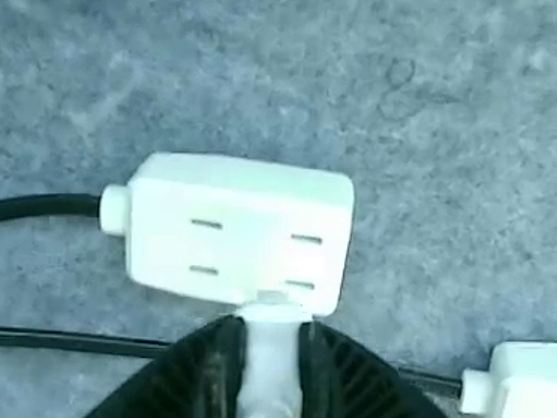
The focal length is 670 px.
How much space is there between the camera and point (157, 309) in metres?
0.179

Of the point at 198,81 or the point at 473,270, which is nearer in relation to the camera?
the point at 198,81

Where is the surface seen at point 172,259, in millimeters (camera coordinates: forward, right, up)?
(157, -24, -12)

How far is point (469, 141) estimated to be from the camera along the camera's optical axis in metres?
0.161

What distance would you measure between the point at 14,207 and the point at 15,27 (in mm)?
44

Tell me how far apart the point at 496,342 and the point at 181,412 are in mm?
111

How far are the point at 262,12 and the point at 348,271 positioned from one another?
69 mm

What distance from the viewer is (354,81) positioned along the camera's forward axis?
0.154 m

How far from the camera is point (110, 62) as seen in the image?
0.151 m

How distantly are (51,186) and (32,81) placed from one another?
0.026 metres

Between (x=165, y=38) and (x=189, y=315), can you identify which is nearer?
(x=165, y=38)

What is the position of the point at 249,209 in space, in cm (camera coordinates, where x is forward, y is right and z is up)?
(15.0, -0.6, 0.0)

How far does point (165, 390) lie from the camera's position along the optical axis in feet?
0.350

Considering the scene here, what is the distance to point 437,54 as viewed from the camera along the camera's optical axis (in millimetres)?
151

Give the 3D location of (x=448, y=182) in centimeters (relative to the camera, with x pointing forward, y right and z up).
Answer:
(16.5, 4.2, 0.7)

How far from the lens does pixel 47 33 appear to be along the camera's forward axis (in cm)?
14.9

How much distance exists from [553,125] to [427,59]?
3.6 cm

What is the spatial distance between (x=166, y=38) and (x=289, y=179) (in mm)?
41

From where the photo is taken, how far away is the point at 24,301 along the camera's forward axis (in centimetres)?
17.9

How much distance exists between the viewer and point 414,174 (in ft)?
0.540

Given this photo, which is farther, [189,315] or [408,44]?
[189,315]
